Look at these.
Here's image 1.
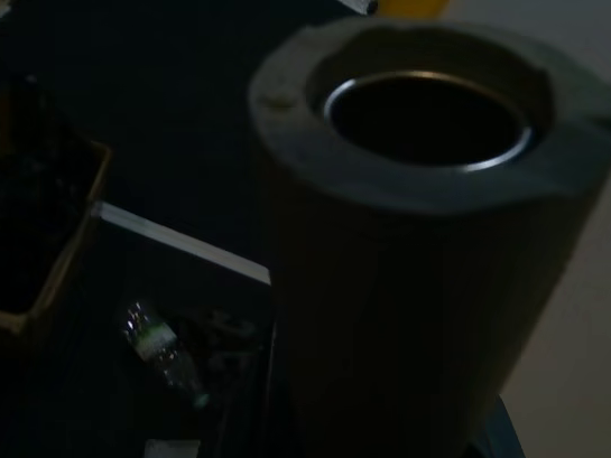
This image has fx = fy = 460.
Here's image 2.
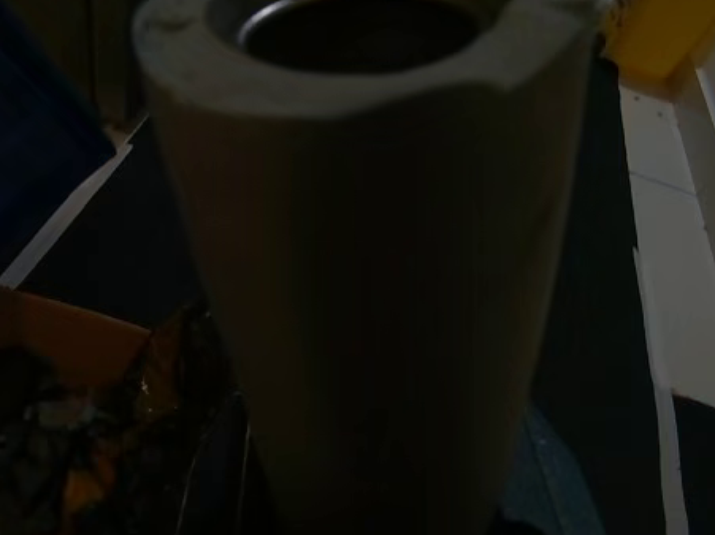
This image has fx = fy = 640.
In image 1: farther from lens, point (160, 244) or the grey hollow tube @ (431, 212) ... point (160, 244)
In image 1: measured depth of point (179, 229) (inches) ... 34.7
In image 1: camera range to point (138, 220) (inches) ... 33.6
